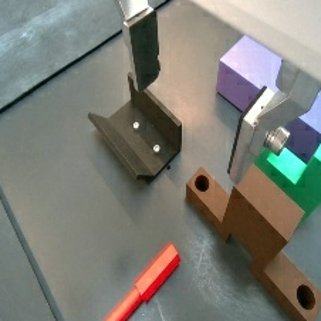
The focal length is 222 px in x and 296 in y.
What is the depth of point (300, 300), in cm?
26.2
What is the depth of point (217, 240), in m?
0.295
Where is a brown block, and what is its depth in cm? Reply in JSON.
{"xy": [262, 222], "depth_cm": 20.7}
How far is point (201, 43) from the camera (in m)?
0.475
